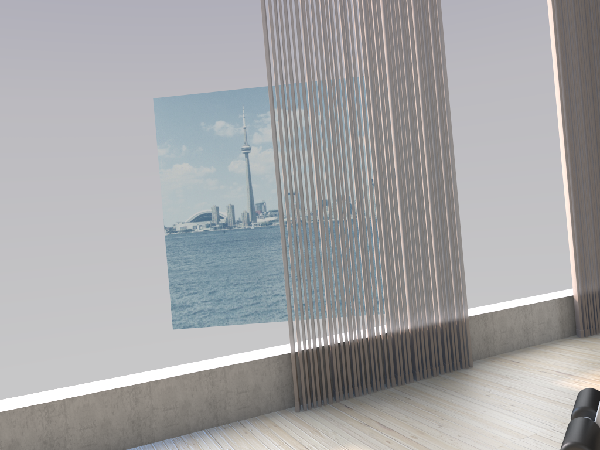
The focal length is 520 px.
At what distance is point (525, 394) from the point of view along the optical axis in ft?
7.91

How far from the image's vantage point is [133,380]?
7.41 feet

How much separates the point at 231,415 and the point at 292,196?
1044 mm

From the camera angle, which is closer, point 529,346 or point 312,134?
point 312,134

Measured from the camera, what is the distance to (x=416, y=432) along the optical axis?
2.09 meters

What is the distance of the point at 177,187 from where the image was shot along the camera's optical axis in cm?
3283

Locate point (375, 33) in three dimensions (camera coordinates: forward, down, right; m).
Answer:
(2.75, -1.01, 0.40)

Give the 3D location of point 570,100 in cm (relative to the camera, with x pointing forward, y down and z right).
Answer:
(337, -81, 176)

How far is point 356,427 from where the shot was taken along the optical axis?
7.21 feet

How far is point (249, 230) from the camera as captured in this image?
32.5 m

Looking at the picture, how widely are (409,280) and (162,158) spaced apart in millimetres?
31864

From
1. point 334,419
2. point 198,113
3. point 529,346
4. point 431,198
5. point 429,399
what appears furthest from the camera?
point 198,113

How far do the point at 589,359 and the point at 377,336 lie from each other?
1.23m

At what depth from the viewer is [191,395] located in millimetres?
2297

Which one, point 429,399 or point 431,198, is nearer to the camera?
point 429,399

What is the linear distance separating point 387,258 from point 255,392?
0.94 m

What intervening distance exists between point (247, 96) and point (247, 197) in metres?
6.31

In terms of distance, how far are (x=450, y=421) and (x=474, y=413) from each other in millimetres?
135

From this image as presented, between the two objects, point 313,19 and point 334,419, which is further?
point 313,19

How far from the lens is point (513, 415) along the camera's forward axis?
7.16 feet

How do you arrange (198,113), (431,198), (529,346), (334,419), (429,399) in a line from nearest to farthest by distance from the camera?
1. (334,419)
2. (429,399)
3. (431,198)
4. (529,346)
5. (198,113)

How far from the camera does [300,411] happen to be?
8.01 ft

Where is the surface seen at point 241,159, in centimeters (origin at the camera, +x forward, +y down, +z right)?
(3254, -413, -365)
